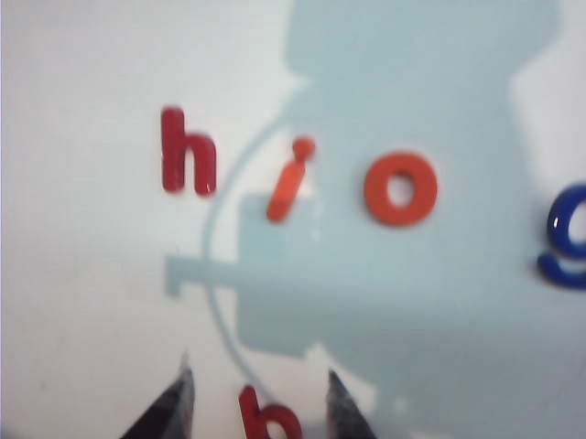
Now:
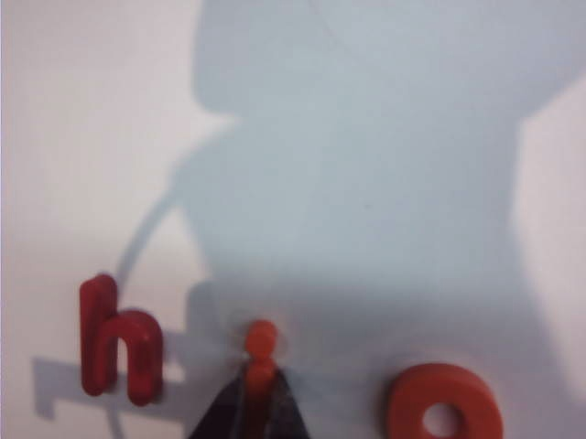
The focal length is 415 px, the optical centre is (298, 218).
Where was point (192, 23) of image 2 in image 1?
out of view
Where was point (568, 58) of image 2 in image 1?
out of view
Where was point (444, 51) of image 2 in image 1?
out of view
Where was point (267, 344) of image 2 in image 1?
[311, 142]
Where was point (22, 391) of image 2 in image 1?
[157, 189]
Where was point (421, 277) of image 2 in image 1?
[402, 95]
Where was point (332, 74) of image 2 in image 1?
out of view
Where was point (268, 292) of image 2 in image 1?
[312, 111]
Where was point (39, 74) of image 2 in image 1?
out of view
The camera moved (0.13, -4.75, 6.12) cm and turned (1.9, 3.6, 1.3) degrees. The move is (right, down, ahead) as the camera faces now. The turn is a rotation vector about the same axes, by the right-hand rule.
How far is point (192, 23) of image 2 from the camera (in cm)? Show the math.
In image 1: out of view, so can't triangulate
Estimated depth: about 7.8 cm
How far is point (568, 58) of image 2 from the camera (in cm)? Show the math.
In image 1: out of view, so can't triangulate
Estimated depth: about 6.8 cm
